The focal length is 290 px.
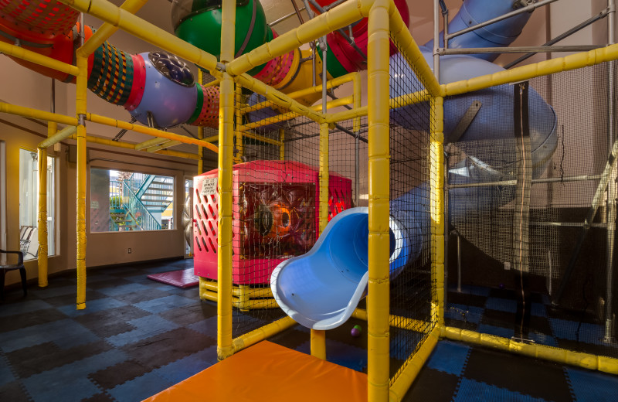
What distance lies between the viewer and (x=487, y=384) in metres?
1.77

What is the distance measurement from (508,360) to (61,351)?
3.38 metres

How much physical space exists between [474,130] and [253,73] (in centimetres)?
253

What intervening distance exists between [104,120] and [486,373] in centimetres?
445

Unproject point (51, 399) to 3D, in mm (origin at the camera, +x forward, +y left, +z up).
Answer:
(1675, 1510, -1162)

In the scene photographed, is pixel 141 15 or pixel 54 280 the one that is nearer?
pixel 54 280

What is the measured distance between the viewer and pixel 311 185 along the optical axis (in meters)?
3.60

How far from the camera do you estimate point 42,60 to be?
259 cm

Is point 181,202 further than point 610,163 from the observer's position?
Yes

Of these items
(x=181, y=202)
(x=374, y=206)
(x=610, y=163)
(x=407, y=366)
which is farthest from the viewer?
(x=181, y=202)

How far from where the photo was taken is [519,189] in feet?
7.16

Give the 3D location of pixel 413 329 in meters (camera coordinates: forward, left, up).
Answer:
(2.37, -0.87, -1.07)

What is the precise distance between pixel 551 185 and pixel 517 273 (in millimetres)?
1455

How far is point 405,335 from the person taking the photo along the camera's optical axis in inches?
95.2

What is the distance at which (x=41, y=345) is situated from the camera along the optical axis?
7.70 feet

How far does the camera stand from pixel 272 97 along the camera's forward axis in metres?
2.11

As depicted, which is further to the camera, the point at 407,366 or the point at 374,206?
the point at 407,366

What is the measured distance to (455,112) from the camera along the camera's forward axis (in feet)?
7.86

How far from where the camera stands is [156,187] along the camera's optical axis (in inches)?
274

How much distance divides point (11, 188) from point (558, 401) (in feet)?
20.3

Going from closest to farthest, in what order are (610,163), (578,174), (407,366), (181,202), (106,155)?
(407,366)
(610,163)
(578,174)
(106,155)
(181,202)

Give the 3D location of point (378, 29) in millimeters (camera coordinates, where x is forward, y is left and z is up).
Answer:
(1222, -299, 732)

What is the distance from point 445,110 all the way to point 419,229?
105 cm
